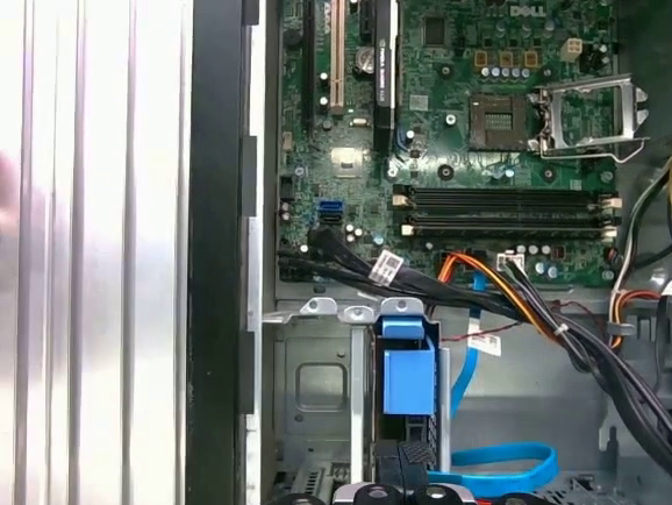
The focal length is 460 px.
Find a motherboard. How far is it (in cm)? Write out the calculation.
Position in the image: (424, 148)
Opposite edges: (280, 144), (600, 144)
Span in the image = 600 − 280 = 320 px
True span ≈ 22.3 cm
Depth = focal length × true span ÷ span in the image = 460 × 22.3 ÷ 320 = 32.1 cm
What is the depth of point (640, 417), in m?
0.229
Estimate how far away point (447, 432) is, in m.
0.198
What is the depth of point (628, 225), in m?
0.331
